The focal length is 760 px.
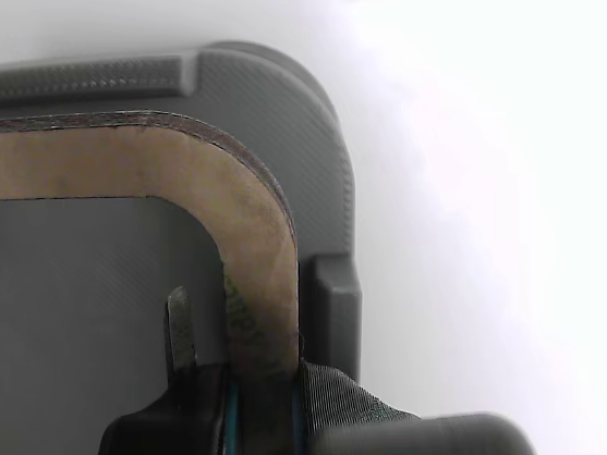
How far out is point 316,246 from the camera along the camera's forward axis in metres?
0.161

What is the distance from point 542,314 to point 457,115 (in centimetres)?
6.9

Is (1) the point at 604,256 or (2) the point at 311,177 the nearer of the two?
(2) the point at 311,177

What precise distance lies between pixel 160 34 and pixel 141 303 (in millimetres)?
80

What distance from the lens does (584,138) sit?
21.0cm

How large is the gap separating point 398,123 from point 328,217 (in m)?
0.060

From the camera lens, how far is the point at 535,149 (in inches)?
8.31

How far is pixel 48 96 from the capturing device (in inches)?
5.31

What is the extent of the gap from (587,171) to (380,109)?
2.62 inches

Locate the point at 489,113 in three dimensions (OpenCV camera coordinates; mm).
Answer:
(53, -33, 208)

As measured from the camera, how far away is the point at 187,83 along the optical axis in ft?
0.453

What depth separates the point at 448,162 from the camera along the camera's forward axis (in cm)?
21.2

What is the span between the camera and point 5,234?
0.533ft

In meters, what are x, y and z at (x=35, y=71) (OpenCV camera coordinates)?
(-0.052, -0.030, 0.133)

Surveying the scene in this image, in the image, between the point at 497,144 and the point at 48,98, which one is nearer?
the point at 48,98

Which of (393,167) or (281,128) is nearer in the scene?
(281,128)

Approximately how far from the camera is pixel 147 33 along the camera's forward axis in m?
0.201

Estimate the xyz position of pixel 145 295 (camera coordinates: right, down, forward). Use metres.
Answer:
(-0.036, 0.015, 0.166)

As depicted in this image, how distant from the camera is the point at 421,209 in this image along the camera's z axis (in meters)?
0.216

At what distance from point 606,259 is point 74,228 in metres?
0.159
